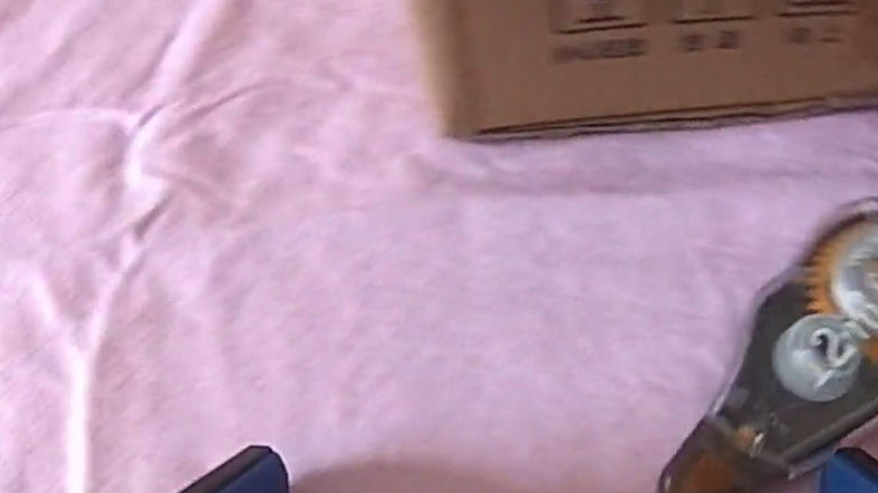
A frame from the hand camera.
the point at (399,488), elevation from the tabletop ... 0 millimeters.
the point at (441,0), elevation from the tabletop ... 46 millimeters.
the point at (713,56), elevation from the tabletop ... 23 millimeters.
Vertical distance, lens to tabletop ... 152 millimeters.
